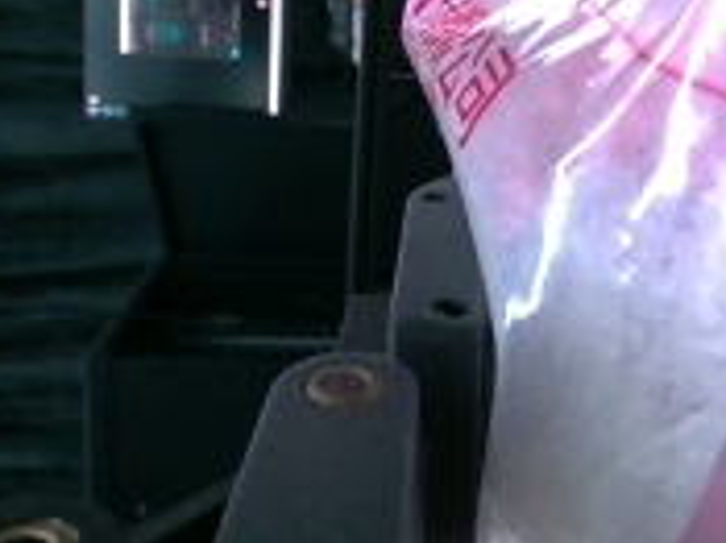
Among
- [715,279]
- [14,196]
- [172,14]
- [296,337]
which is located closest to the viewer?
[715,279]

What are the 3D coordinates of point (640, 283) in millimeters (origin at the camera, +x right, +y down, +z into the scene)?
(22, 1, 68)

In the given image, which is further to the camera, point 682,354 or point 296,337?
point 296,337

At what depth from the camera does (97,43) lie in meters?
1.786

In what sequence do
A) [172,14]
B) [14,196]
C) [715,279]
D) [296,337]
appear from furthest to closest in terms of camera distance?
[14,196]
[296,337]
[172,14]
[715,279]

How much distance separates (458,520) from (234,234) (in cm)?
194.2

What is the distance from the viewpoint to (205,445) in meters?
1.812

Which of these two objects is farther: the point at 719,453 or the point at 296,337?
the point at 296,337

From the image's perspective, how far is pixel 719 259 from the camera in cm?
6.2

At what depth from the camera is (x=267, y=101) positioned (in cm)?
178.4

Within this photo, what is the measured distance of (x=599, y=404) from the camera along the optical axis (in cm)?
7.2

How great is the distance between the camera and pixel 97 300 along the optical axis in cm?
233.3

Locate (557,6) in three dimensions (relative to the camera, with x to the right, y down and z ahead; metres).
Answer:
(0.019, -0.026, 0.086)

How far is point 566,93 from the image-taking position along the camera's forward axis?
0.081 meters

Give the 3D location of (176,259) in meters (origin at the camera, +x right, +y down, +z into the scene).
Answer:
(-0.404, -0.029, 2.081)

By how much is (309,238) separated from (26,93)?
0.766 meters

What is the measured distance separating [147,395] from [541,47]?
5.811ft

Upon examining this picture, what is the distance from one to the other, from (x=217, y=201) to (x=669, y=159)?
1942 millimetres

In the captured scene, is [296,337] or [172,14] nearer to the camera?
[172,14]

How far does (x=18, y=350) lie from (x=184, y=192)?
71.8 centimetres

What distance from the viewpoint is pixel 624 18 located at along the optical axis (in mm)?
76

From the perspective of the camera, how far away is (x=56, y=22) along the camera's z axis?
2.153 meters

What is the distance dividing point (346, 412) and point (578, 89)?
0.035 metres
